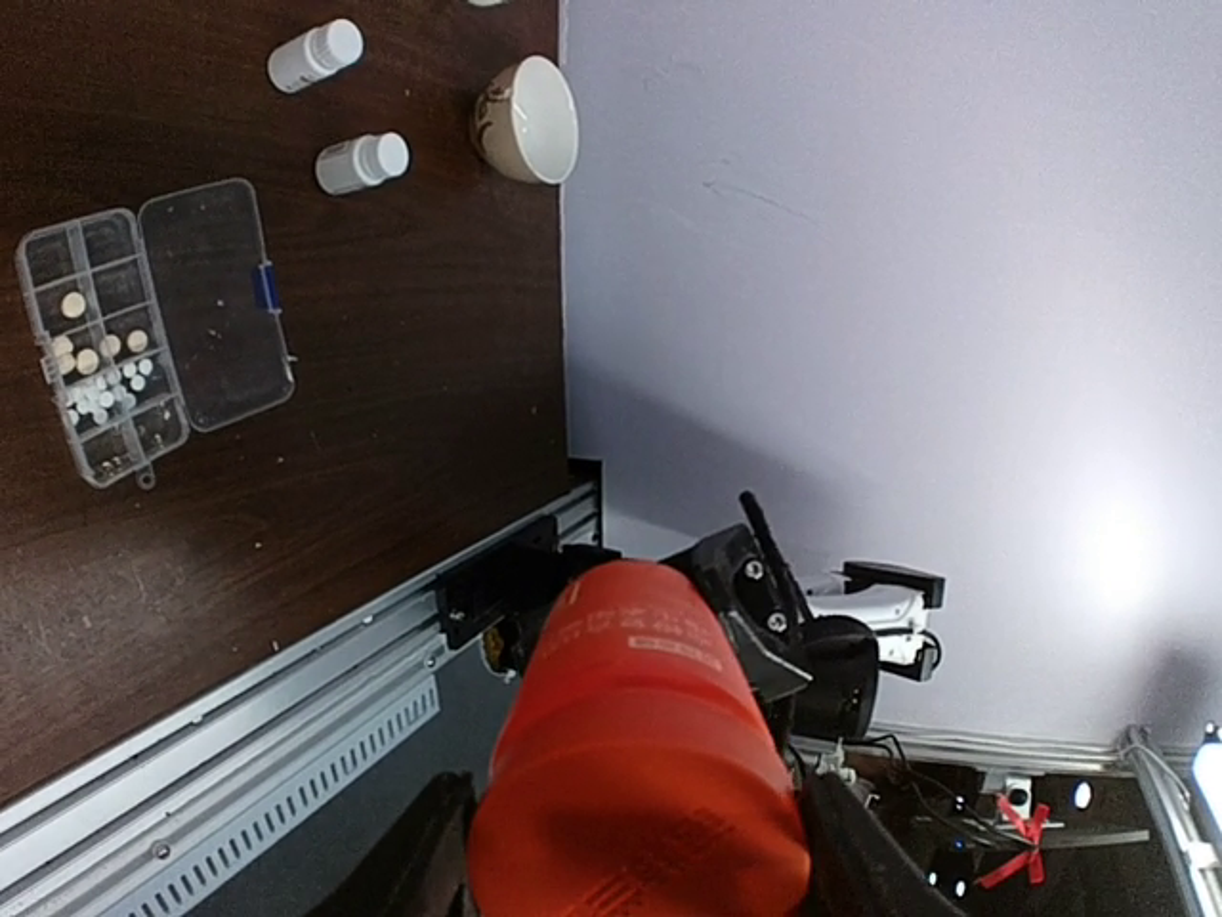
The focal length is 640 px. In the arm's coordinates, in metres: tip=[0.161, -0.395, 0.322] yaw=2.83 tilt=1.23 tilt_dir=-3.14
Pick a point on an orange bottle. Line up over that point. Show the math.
Orange bottle: at (642, 801)
Going straight down, the gripper lands at: (15, 558)
Gap right in the image ~ -0.016 m, after correcting for the viewing angle (in raw pixels, the point is right of the landing spot)
Gap up in the image ~ 0.014 m, after correcting for the viewing angle (in raw pixels, the point is below the landing spot)
Image right, in the arm's axes = (cos(yaw), sin(yaw)) = (cos(2.83), sin(2.83)) = (-0.952, 0.307)
Image up, in the arm's axes = (-sin(yaw), cos(yaw)) = (-0.307, -0.952)
Move = gap right * image right + gap up * image up = -0.016 * (-0.952, 0.307) + 0.014 * (-0.307, -0.952) = (0.011, -0.018) m
Target = tip + move = (0.161, -0.395) + (0.011, -0.018) = (0.172, -0.413) m
Length of the move = sqrt(0.011**2 + (-0.018)**2) = 0.021 m
Lined up before moving (within 0.02 m)? 0.021 >= 0.02, so no
